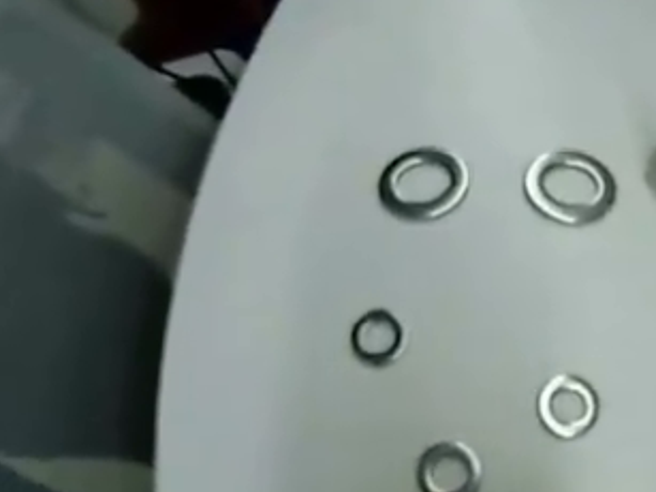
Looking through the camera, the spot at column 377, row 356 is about 14.3 cm away.
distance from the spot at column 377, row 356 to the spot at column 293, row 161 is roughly 10.4 cm
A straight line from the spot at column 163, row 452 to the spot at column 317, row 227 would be 10.5 cm long.
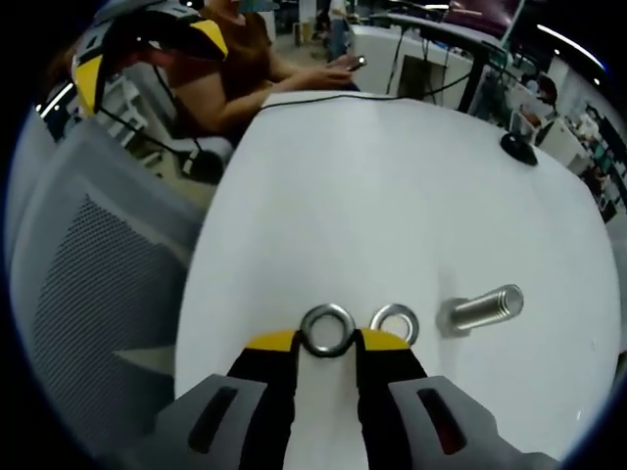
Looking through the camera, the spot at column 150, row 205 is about 14.7 cm away.
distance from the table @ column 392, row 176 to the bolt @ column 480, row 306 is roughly 14.7 cm
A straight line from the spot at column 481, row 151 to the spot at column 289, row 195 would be 29.1 cm long.
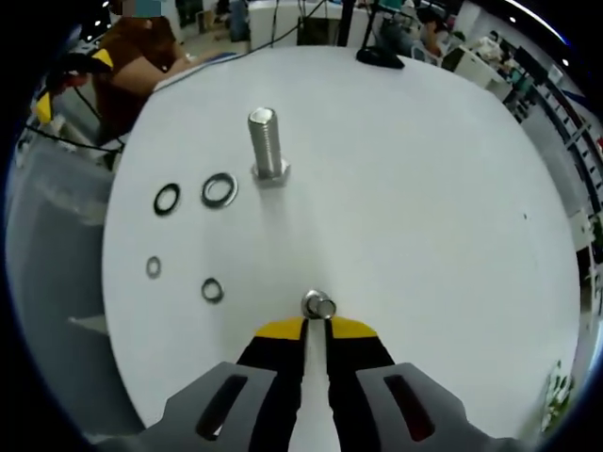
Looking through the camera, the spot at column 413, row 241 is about 15.5 cm away.
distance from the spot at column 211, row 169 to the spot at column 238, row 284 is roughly 11.3 cm
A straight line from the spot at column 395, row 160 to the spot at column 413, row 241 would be 8.7 cm long.
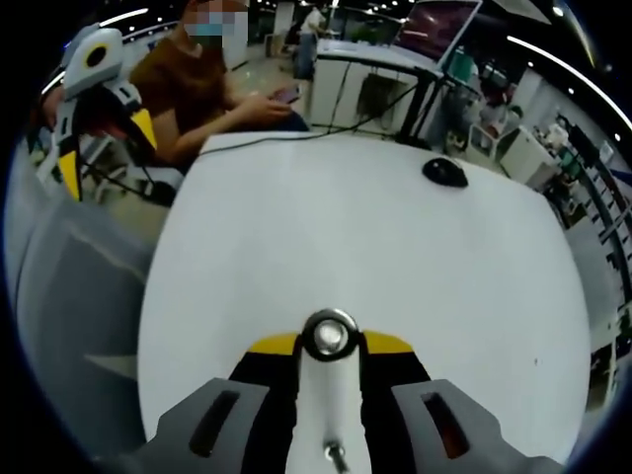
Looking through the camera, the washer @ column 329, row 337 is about 12.7 cm away.
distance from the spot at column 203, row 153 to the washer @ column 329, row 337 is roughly 36.5 cm
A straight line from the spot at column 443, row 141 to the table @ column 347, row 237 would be 187.3 cm long.
